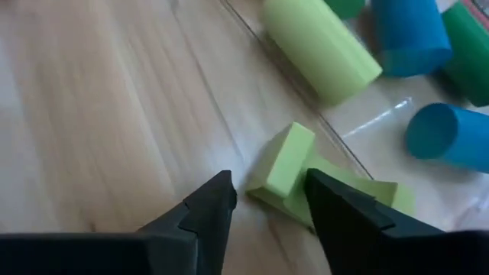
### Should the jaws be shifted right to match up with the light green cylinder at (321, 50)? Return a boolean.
True

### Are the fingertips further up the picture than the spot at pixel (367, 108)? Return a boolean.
False

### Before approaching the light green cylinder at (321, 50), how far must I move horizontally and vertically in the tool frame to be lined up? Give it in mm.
Right: 23 millimetres, up: 54 millimetres

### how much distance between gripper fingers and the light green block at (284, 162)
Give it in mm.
~16 millimetres

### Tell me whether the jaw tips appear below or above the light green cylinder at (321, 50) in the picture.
Below

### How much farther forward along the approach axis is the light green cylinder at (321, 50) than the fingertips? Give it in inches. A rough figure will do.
~1 inch

